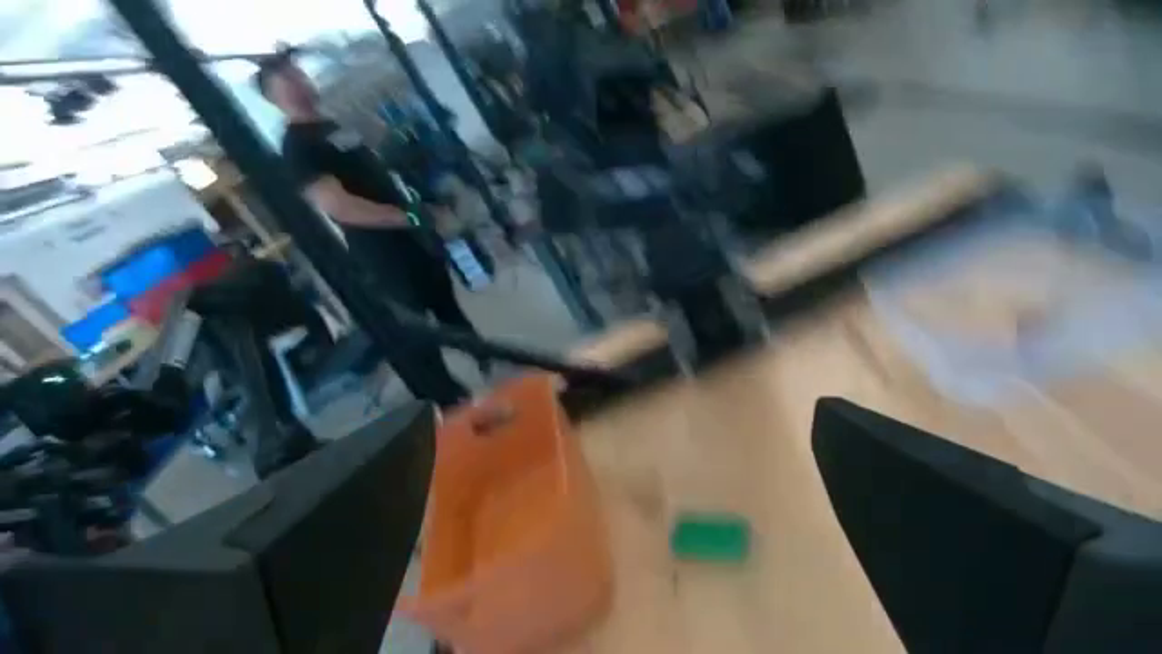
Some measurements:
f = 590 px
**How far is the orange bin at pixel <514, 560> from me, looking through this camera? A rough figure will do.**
436 mm

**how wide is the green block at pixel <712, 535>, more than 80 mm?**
nope

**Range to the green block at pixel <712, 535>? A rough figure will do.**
513 mm

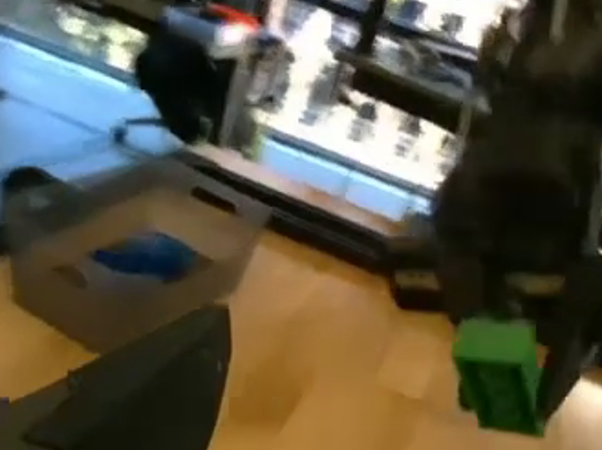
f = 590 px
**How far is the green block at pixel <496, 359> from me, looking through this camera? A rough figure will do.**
277 mm

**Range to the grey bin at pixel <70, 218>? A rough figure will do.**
545 mm

